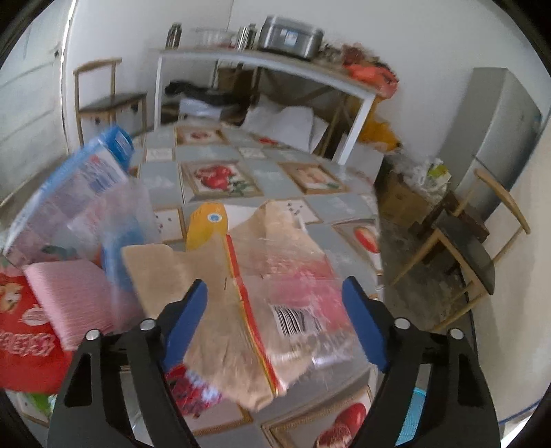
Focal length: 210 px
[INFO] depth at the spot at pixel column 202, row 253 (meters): 0.16
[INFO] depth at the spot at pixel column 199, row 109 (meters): 1.03
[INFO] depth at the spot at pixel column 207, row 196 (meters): 0.32
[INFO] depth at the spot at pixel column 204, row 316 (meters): 0.12
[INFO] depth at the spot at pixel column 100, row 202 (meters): 0.12
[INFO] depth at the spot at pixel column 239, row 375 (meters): 0.11
